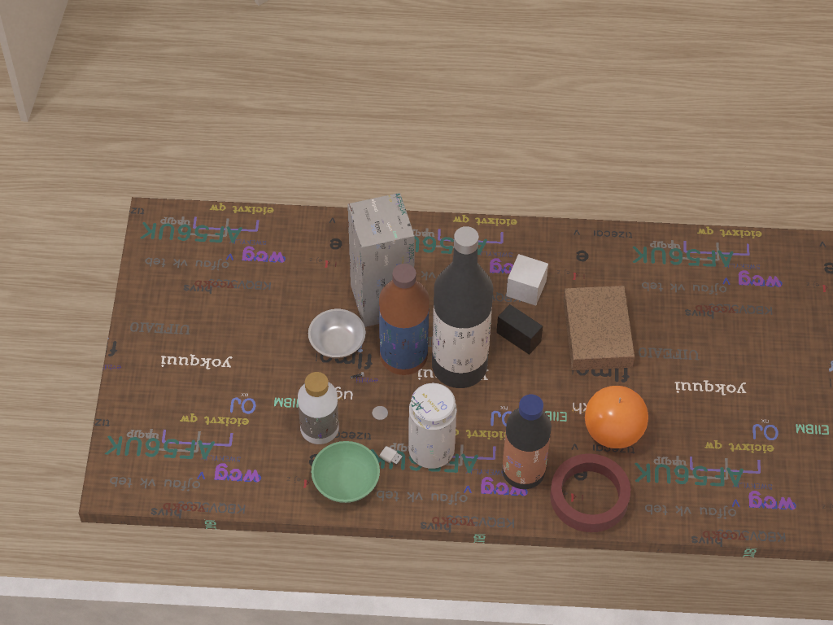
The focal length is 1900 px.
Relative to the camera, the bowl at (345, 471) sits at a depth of 2.49 meters.
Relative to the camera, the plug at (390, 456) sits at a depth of 2.50 meters.
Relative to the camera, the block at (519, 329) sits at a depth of 2.57 meters.
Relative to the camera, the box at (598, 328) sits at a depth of 2.58 meters.
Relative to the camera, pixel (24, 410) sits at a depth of 3.35 meters.
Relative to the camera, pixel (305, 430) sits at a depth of 2.50 meters.
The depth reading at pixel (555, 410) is 2.55 meters.
